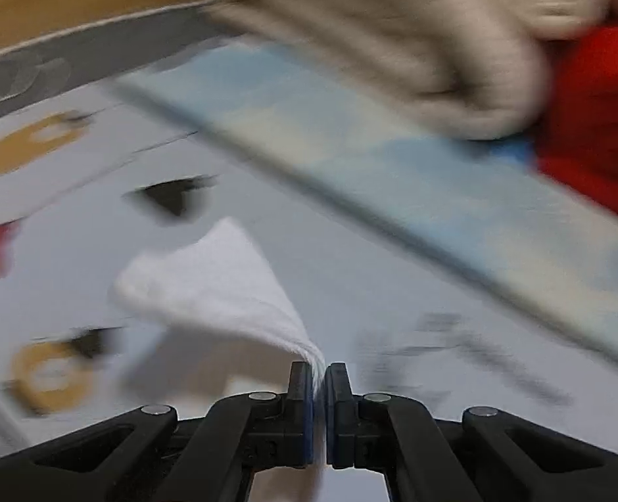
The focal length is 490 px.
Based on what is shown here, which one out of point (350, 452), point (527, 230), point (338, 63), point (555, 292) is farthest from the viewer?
point (338, 63)

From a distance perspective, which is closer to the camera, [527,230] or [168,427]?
[168,427]

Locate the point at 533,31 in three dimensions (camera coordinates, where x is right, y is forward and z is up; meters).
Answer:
(0.289, 0.543, 0.287)

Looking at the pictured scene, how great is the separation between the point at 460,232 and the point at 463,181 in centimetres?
10.8

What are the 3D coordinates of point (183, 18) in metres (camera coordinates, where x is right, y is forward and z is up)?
(-0.206, 0.715, 0.377)

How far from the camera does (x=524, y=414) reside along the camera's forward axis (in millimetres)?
318

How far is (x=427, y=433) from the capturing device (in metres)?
0.086

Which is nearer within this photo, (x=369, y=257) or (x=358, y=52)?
(x=369, y=257)

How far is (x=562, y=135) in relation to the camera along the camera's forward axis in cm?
57.5

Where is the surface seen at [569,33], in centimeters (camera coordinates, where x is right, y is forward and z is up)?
(34.2, 53.7, 28.9)

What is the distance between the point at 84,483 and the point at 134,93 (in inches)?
20.85

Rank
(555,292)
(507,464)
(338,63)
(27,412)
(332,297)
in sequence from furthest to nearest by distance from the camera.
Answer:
(338,63)
(555,292)
(332,297)
(27,412)
(507,464)

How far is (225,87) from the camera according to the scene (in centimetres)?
56.2

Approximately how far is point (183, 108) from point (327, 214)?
0.209 m

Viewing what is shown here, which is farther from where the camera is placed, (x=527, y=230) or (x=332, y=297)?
(x=527, y=230)

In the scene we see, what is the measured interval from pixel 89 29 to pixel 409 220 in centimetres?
54.9

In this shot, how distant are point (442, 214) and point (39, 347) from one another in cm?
37.3

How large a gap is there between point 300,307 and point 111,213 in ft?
0.560

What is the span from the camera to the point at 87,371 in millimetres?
271

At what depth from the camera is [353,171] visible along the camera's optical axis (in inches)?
19.23

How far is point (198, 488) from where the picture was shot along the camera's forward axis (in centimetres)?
6.6

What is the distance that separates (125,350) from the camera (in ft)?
0.948

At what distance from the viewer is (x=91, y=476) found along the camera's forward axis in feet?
0.216
